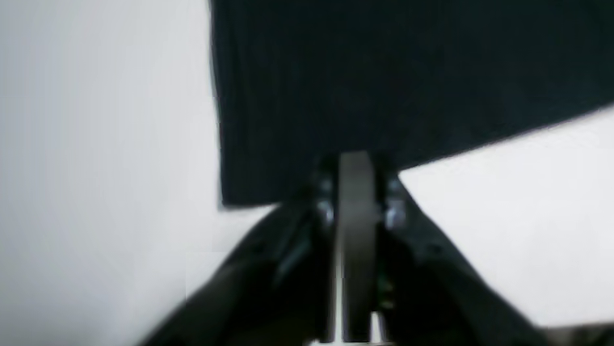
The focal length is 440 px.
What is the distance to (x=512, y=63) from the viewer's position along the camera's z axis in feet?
0.58

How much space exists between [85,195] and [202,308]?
18.9 centimetres

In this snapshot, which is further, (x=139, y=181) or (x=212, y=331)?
(x=139, y=181)

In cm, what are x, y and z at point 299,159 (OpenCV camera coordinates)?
(-0.3, -0.6, 20.1)

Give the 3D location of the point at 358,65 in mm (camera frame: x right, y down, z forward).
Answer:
(24, -49, 203)

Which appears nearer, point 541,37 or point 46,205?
point 541,37

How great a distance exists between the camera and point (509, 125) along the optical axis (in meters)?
0.17

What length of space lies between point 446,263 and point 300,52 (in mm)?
161

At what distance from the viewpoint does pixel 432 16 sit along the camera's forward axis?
0.20 meters

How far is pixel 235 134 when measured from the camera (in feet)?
0.71

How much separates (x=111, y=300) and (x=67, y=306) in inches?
0.97

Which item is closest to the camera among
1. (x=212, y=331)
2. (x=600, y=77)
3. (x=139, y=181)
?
(x=212, y=331)

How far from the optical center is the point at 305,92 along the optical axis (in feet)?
0.69

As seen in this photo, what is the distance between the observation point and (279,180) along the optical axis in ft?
0.66

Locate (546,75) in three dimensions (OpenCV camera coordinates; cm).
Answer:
(9.7, -3.9, 17.0)

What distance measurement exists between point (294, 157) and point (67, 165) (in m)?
0.13

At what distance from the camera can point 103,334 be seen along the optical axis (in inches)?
8.32

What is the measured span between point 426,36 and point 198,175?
0.12m

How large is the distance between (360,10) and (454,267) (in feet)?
0.54

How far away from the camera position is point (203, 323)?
6.9cm

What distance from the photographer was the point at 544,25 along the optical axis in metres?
0.17

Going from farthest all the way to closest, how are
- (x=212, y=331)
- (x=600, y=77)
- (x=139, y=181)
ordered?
(x=139, y=181)
(x=600, y=77)
(x=212, y=331)
